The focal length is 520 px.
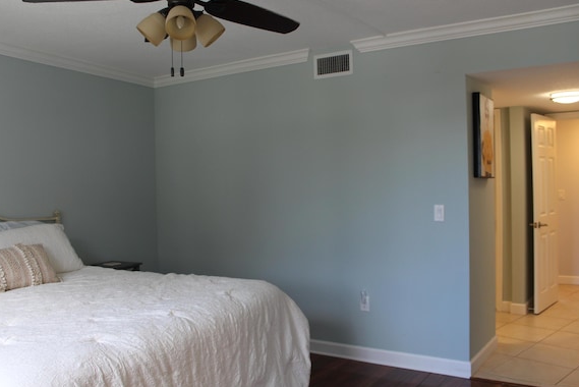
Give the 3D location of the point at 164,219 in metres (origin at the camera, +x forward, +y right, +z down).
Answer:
(5.00, -1.22, 0.25)

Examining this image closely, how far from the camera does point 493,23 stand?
3359 mm

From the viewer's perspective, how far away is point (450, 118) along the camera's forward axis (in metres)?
3.60

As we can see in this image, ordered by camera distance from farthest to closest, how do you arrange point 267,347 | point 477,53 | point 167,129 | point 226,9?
point 167,129 > point 477,53 > point 267,347 > point 226,9

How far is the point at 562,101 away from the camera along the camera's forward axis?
4372mm

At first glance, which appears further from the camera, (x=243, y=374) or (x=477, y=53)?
(x=477, y=53)

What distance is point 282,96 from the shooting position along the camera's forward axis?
428 centimetres

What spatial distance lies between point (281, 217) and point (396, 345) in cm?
135

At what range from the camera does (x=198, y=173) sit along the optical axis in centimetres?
477

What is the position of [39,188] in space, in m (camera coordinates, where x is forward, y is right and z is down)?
(3.95, -1.93, -0.04)

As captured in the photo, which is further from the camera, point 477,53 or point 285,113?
point 285,113

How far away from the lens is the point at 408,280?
3778 mm

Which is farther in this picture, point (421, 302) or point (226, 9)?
point (421, 302)

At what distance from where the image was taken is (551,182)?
5424 mm

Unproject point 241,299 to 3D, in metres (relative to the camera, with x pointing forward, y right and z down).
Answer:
(2.71, -0.25, 0.56)

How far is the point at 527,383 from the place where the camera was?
11.3 ft

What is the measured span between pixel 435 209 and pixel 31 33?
3.03 meters

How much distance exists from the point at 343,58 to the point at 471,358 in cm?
237

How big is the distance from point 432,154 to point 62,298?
2.55 metres

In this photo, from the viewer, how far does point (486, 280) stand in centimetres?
394

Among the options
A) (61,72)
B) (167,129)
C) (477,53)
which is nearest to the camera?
(477,53)

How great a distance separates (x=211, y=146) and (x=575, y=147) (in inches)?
192

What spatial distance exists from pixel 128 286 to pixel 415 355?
208 cm
